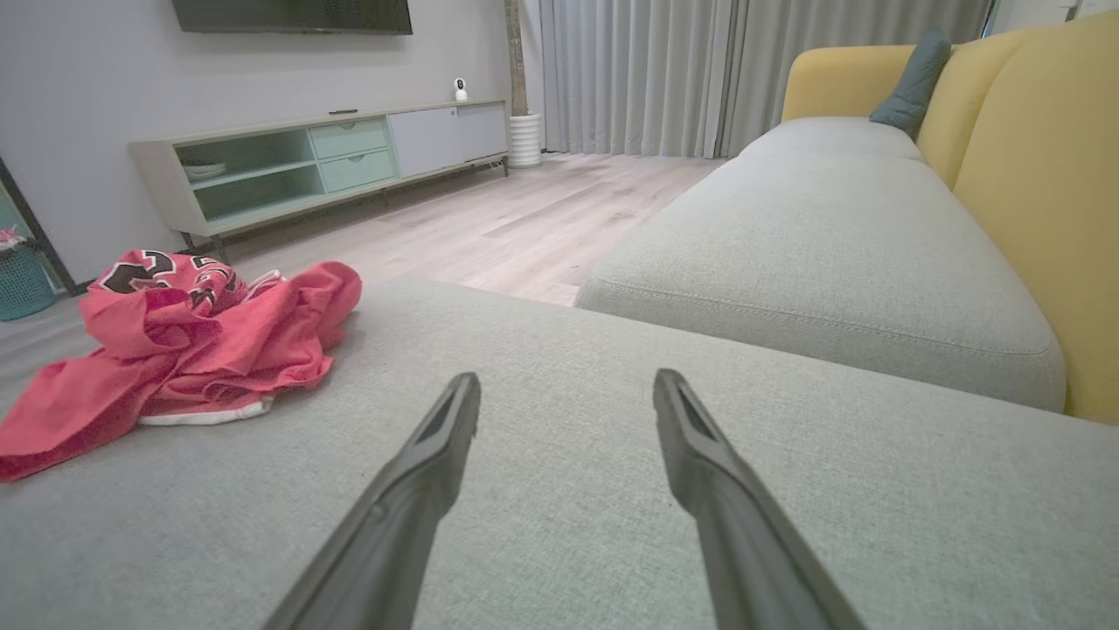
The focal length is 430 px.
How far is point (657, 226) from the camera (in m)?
0.71
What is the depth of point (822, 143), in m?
1.37
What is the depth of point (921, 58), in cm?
165.8
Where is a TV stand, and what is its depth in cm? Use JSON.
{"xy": [304, 164], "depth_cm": 196.8}
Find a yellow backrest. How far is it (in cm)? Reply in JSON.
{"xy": [1035, 189], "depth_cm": 62.4}
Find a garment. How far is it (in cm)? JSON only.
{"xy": [215, 339], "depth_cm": 33.3}
